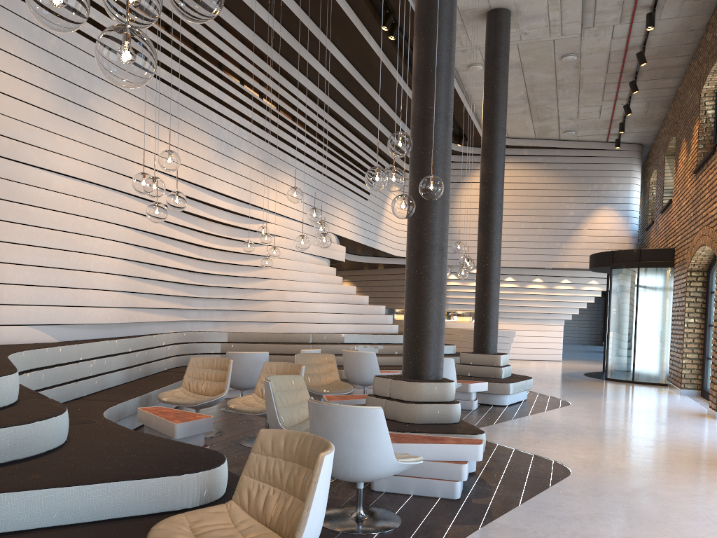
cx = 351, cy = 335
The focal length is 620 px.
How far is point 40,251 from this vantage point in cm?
570

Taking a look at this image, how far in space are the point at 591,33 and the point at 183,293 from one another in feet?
26.5

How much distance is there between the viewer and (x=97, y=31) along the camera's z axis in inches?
246

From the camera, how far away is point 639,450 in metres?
6.19

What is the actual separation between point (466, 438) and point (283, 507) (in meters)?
2.37

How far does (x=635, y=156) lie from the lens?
16.9 m

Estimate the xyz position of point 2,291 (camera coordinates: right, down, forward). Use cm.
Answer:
(-301, -39, 533)

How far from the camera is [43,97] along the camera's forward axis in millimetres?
5657

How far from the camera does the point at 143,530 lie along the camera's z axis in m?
2.52

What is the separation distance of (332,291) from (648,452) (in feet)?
21.5

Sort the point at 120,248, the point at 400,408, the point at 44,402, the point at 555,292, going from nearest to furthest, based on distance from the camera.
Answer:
the point at 44,402 < the point at 400,408 < the point at 120,248 < the point at 555,292

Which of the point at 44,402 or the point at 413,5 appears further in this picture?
the point at 413,5

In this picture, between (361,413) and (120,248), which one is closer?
(361,413)

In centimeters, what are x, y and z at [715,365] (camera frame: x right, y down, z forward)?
(518, 42, 877)

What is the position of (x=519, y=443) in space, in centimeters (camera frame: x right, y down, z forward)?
(172, 110, 631)

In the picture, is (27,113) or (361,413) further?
(27,113)

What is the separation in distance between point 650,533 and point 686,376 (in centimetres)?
834

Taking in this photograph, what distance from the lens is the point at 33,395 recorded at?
3704 millimetres

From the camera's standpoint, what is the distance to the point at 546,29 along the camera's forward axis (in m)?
10.1

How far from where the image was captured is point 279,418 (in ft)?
15.1

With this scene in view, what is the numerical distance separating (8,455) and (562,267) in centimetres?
1636

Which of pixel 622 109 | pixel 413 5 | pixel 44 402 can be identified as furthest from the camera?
pixel 622 109

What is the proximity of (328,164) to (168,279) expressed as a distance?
206 inches
